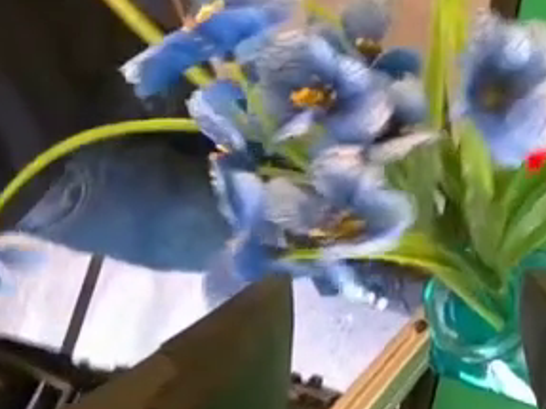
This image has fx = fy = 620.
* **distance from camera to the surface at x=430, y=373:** 35 centimetres
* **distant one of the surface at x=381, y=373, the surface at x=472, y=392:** The surface at x=472, y=392
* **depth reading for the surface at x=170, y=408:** 6 centimetres
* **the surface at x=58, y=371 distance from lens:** 44 centimetres
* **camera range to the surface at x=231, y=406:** 7 centimetres
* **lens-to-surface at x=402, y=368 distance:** 30 centimetres
